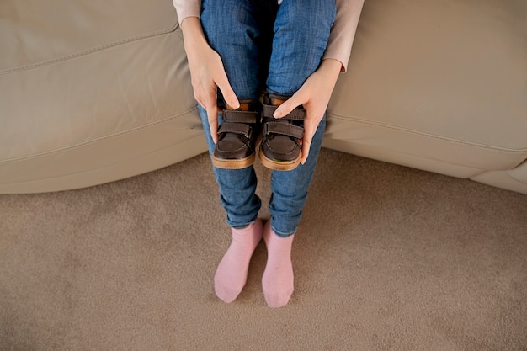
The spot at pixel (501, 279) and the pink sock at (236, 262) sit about 23.3 inches from each other.
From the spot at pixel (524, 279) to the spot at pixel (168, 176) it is 33.8 inches.
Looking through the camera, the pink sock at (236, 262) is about 42.5 inches away.
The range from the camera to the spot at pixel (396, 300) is 43.1 inches.
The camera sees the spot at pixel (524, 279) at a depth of 43.8 inches.
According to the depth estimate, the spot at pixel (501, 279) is 43.8 inches from the camera.
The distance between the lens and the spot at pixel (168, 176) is 48.6 inches.
